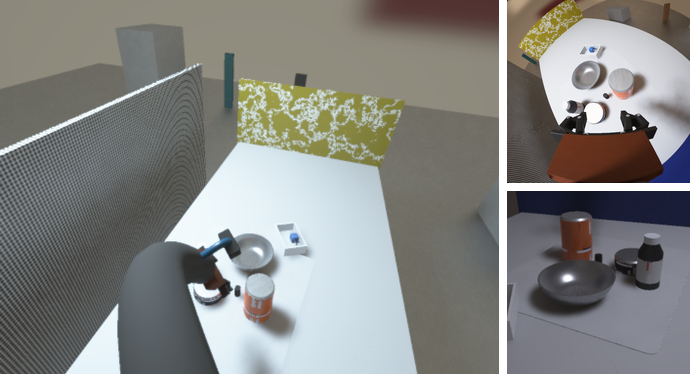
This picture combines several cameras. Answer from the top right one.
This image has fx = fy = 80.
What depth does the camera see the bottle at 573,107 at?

27 centimeters.

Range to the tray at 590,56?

40 centimeters.

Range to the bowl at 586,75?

39 centimeters.

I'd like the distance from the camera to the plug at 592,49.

40 centimeters.

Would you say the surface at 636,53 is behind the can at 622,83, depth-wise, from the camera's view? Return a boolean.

True

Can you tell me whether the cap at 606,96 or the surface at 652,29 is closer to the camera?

The cap at 606,96.

